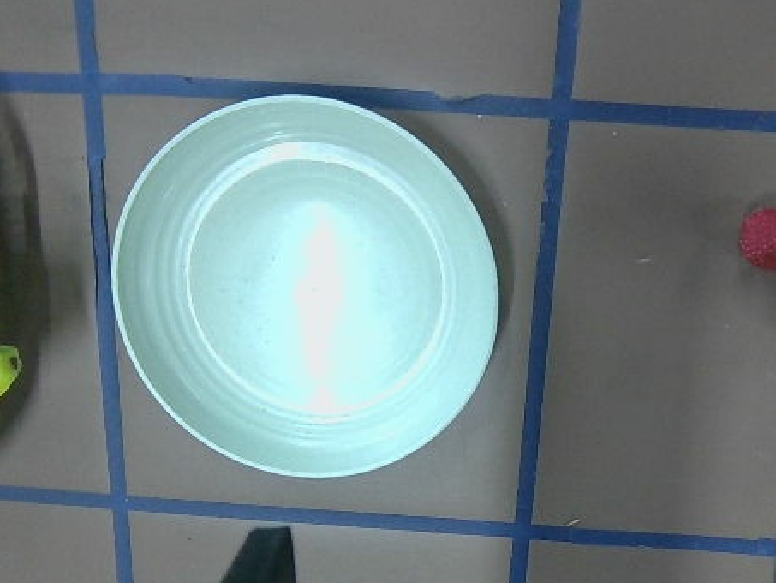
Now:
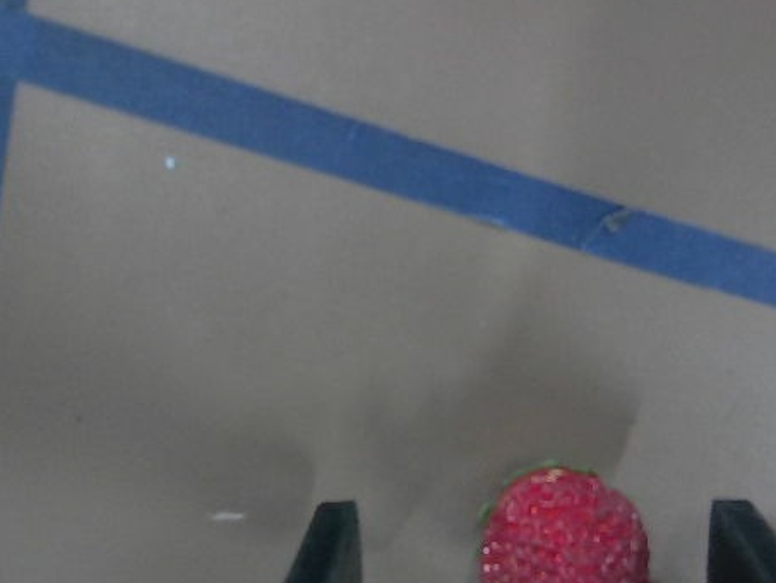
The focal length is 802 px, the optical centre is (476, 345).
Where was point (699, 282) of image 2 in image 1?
out of view
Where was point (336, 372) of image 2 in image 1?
[675, 195]
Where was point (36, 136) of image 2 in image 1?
[575, 136]
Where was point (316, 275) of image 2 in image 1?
[663, 161]
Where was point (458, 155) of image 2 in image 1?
[703, 109]
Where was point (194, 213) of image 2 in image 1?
[622, 149]
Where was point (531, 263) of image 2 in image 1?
[736, 140]
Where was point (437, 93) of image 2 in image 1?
[693, 91]
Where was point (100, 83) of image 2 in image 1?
[592, 115]
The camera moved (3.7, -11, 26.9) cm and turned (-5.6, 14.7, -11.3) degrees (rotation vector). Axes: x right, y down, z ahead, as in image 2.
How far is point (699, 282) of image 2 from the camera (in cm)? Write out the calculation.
In image 1: out of view, so can't triangulate
Estimated depth ≈ 14.4 cm
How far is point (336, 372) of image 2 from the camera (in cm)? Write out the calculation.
In image 1: (675, 195)
Lens distortion: small
Without the rotation = (675, 195) rotated by (5.6, -14.7, 11.3) degrees = (501, 141)
Disparity in y = 141 − 372 = -231 px
Pixels from centre = 141 − 345 = -204 px
Depth = (focal length × move down − pixels from centre × move ahead) / disparity = (802 × (-11) − (-204) × 26.9) / (-231) = (-8822 − (-5487.6)) / (-231) = -3334.4 / (-231) = 14.4 cm
